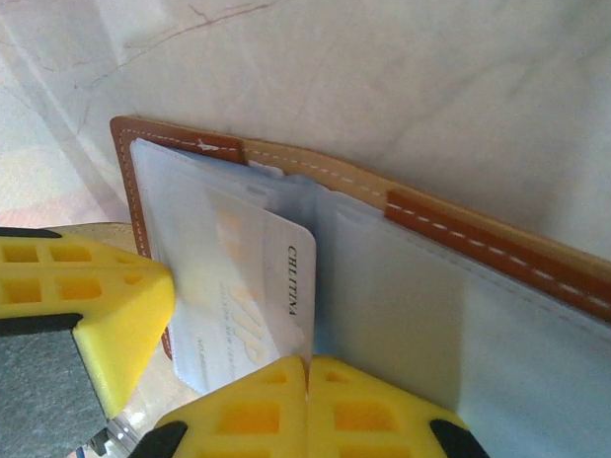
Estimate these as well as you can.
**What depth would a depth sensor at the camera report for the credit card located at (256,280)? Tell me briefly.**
93 millimeters, roughly.

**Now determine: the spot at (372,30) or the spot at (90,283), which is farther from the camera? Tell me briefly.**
The spot at (90,283) sits farther back.

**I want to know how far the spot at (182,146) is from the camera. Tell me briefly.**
Looks like 103 millimeters.

